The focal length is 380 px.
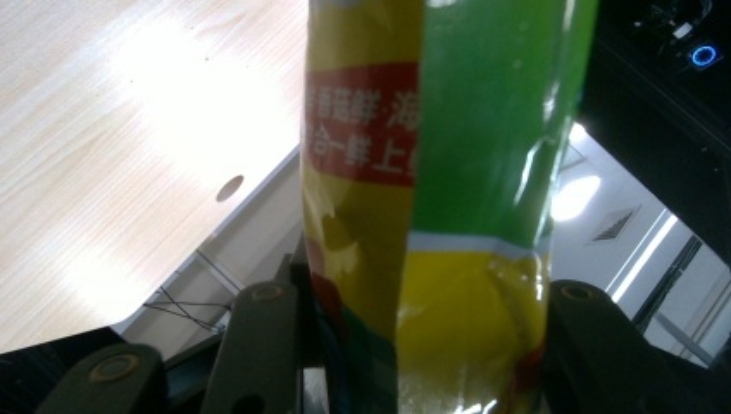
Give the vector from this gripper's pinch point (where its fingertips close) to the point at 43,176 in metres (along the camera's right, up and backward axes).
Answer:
(-0.223, 0.027, -0.136)

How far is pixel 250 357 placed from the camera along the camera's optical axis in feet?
0.19

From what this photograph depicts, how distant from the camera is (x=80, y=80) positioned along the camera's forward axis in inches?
8.51

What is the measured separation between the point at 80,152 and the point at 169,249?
29.0 cm

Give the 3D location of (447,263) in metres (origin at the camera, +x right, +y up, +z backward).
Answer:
(0.013, -0.009, -0.058)

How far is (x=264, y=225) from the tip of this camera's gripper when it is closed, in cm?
175.8

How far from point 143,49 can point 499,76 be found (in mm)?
256

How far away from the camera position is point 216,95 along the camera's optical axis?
337 mm

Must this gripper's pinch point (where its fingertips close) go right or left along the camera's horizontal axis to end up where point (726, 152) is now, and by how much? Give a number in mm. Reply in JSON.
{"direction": "right", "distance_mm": 715}

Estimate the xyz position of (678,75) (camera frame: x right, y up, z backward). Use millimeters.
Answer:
(607, 255, -720)

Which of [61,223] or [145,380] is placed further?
[61,223]

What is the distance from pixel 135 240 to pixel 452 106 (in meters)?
0.46

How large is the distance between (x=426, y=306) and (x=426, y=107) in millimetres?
30

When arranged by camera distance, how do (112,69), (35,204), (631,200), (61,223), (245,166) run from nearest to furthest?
(112,69), (35,204), (61,223), (245,166), (631,200)

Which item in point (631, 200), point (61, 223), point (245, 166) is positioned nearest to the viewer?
point (61, 223)

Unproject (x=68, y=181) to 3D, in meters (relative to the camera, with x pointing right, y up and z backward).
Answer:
(-0.214, 0.018, -0.268)

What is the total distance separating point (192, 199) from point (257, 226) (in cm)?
137.0

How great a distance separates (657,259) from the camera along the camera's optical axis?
241.4 centimetres

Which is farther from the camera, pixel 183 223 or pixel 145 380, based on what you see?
pixel 183 223

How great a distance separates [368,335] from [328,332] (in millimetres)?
10

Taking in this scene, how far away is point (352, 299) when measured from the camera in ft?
0.21

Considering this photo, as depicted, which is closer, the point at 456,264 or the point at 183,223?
the point at 456,264

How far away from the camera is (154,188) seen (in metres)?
0.37

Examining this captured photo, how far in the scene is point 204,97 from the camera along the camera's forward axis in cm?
32.5

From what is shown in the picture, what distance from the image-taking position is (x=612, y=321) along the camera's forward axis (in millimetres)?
65

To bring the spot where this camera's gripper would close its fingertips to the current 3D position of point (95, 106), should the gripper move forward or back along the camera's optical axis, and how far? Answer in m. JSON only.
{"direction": "forward", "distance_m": 0.126}

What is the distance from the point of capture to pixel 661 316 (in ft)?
7.62
